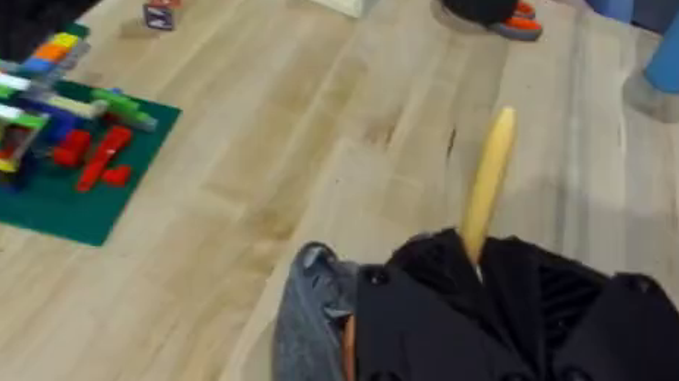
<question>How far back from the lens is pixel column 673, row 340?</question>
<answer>0.139m</answer>
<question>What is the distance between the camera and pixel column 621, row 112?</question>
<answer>0.606m</answer>
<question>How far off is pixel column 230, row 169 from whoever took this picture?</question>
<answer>0.479m</answer>
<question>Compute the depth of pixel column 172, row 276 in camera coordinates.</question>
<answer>0.405m</answer>
